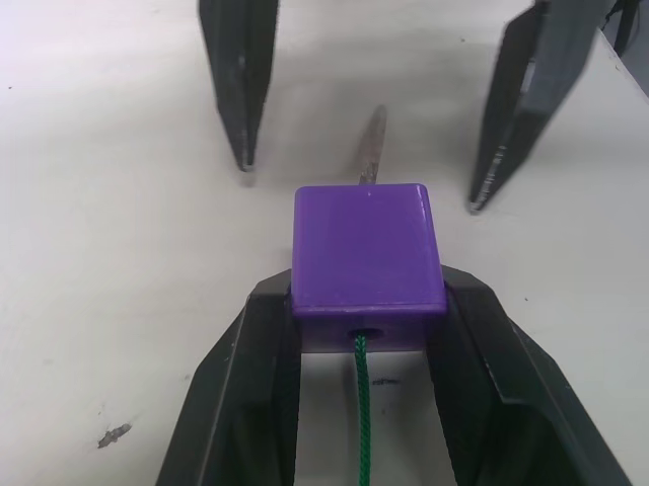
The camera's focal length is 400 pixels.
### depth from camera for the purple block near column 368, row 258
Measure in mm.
78 mm

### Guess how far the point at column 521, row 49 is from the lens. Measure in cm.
9.2 cm

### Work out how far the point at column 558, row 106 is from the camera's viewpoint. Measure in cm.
9.4 cm

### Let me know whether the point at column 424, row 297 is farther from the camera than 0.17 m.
No

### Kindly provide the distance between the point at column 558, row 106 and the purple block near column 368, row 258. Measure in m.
0.061 m

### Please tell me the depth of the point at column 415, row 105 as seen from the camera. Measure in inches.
5.1 in

